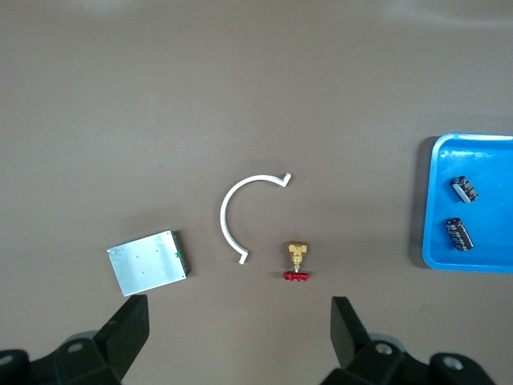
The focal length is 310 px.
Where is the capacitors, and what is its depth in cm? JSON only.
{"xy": [458, 233], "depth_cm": 59.2}
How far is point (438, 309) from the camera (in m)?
0.638
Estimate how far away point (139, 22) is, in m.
0.590
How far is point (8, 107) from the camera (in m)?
0.604
